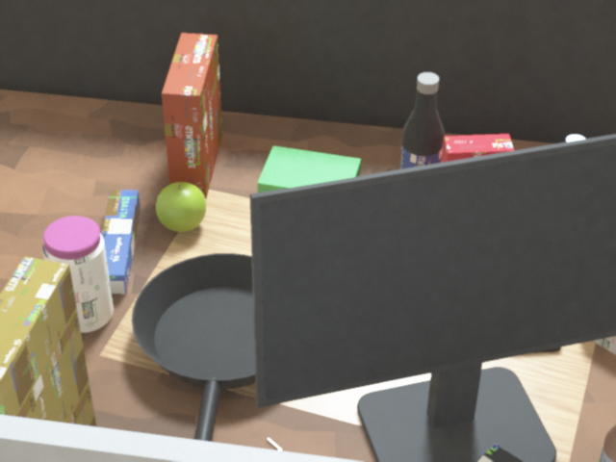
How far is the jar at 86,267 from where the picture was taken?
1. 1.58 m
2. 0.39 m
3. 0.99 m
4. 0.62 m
1. 1.58 m
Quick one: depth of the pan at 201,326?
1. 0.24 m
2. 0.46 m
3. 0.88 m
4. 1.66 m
4. 1.66 m
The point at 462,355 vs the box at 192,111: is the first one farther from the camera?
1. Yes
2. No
2. No
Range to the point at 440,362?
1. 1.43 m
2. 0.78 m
1. 1.43 m
